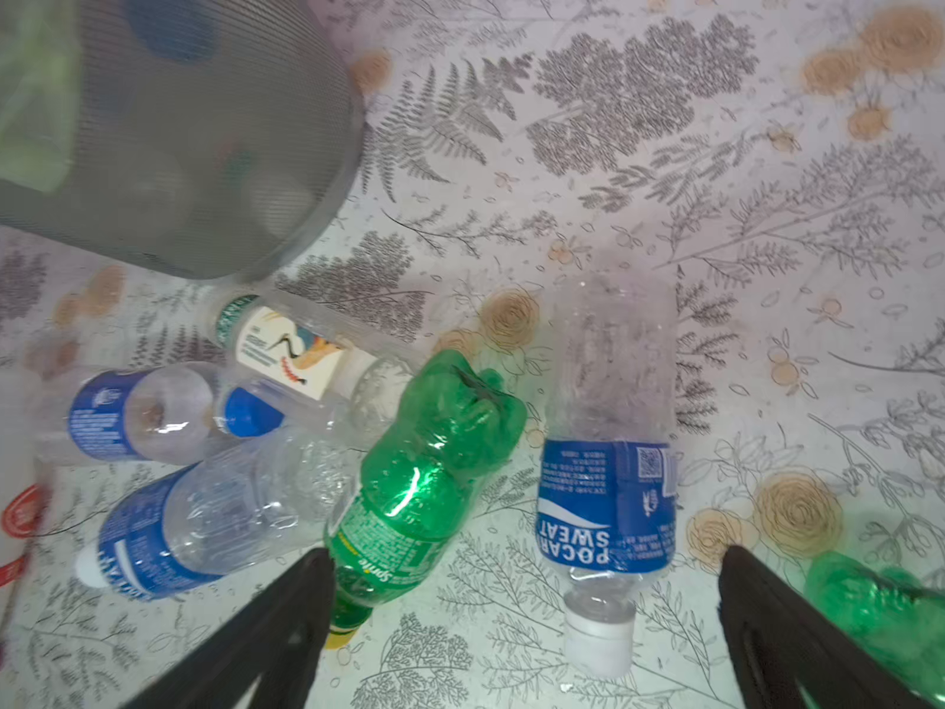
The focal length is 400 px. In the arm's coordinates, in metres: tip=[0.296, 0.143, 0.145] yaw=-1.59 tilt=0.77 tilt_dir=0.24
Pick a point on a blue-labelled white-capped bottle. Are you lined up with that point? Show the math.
Blue-labelled white-capped bottle: at (606, 491)
Where the gripper would land if lowered straight down: (565, 526)
Gap right in the image ~ 0.018 m
Gap up in the image ~ 0.012 m
Image right, in the arm's axes = (cos(yaw), sin(yaw)) = (cos(-1.59), sin(-1.59)) = (-0.019, -1.000)
Image up, in the arm's axes = (-sin(yaw), cos(yaw)) = (1.000, -0.019)
Move = gap right * image right + gap up * image up = 0.018 * (-0.019, -1.000) + 0.012 * (1.000, -0.019) = (0.012, -0.018) m
New position = tip + move = (0.296, 0.143) + (0.012, -0.018) = (0.308, 0.125) m
Distance to move = sqrt(0.012**2 + (-0.018)**2) = 0.022 m
Lined up (within 0.02 m)? 0.022 >= 0.02, so no
